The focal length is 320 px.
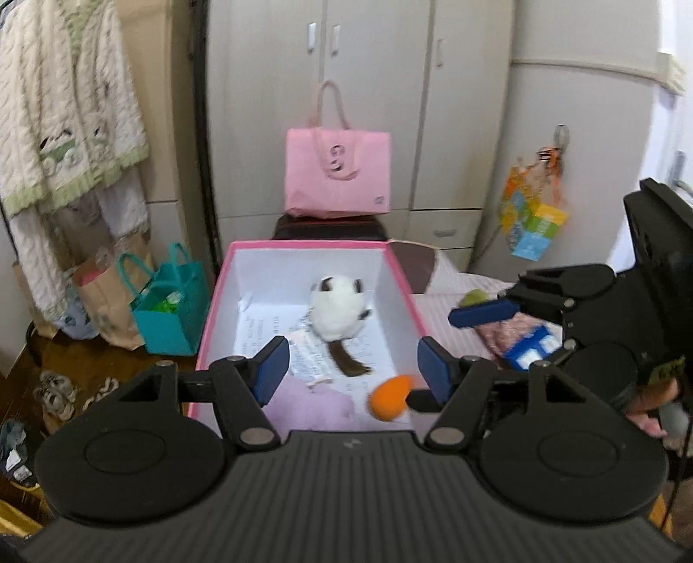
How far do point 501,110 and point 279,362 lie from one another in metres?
1.23

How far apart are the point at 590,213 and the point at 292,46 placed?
37.96 inches

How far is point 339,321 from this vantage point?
15.02 inches

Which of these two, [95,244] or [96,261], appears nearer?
[96,261]

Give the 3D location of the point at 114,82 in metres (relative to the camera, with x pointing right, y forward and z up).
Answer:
(-0.693, 0.634, 0.545)

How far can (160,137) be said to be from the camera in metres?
0.90

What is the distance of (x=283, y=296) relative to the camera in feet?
1.44

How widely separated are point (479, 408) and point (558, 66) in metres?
1.13

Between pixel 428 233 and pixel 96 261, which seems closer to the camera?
pixel 96 261

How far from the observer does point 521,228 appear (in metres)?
0.85

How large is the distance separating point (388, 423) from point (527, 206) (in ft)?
2.56

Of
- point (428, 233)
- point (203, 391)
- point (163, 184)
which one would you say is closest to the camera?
point (203, 391)

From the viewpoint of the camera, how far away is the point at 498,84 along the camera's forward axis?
0.94m

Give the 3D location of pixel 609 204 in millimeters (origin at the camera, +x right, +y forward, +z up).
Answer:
(666, 619, 165)

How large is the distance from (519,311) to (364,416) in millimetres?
196

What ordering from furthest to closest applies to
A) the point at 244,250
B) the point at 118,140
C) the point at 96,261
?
the point at 96,261 > the point at 118,140 > the point at 244,250

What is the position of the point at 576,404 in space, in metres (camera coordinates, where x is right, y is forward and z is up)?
(0.056, 0.061, -0.034)

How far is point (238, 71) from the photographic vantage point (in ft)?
2.54

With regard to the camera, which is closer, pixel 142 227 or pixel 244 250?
pixel 244 250

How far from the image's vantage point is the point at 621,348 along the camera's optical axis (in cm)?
11.6

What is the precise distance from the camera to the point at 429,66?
2.877 ft

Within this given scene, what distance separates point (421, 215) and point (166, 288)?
94.7 cm

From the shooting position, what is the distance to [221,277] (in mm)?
325
